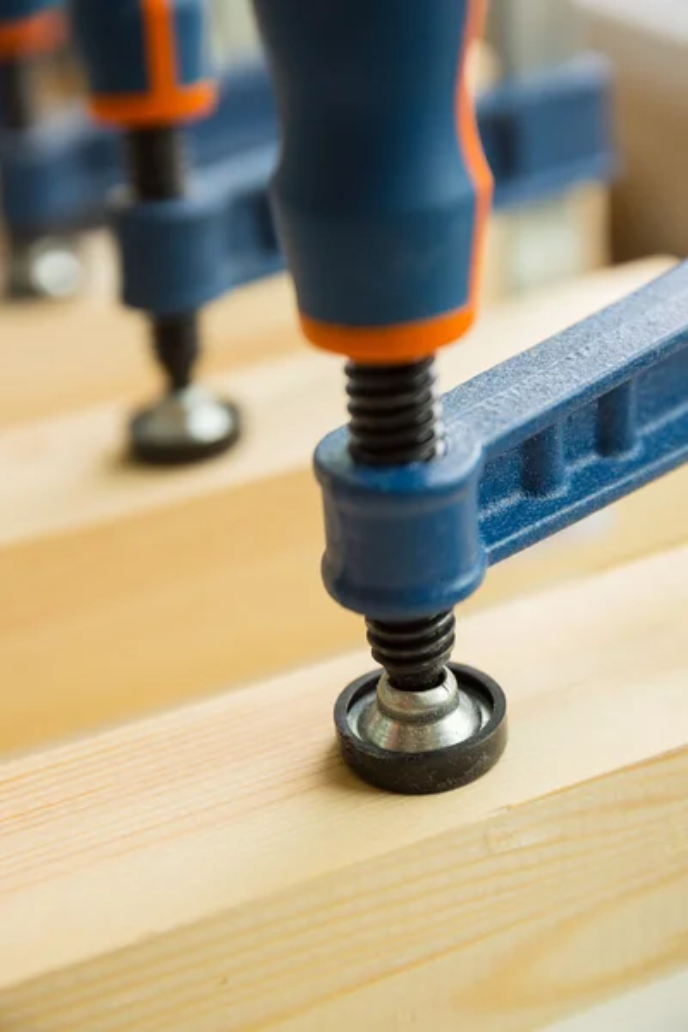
1. Is the blue clamp at pixel 198,239 small enough across to fit a 4 centimetres opening? Answer in JSON.
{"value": true}
2. Is the spiral thread at pixel 401,441 small enough across to fit a 3 centimetres opening? Answer in JSON.
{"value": true}
3. Does the blue clamp at pixel 198,239 or the spiral thread at pixel 401,441 sit farther from the camera? Answer in JSON.
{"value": "blue clamp"}
4. Please estimate the real-world length of the clamp foot at pixel 422,731, taking its longest visible dimension. Give it in centimeters. Answer in JSON.
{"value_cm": 3.1}
